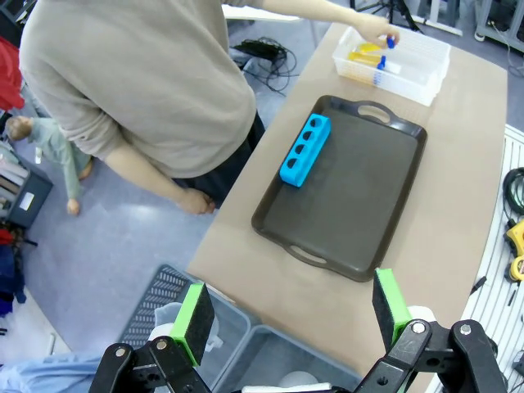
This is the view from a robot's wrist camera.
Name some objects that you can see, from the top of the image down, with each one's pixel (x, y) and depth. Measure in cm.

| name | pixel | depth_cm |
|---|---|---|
| yellow plastic object | [365, 47] | 73.8 |
| clear plastic bin | [423, 60] | 71.0 |
| yellow plastic object | [371, 60] | 72.2 |
| black cable | [283, 61] | 200.4 |
| blue plastic block | [294, 170] | 62.8 |
| black cable | [513, 182] | 65.0 |
| gray plastic bin | [33, 191] | 206.6 |
| dark brown serving tray | [345, 214] | 62.3 |
| yellow plastic object | [515, 234] | 57.6 |
| yellow tool | [514, 236] | 57.6 |
| yellow plastic object | [515, 273] | 55.2 |
| gray plastic basket | [169, 284] | 59.3 |
| gray plastic basket | [268, 354] | 55.5 |

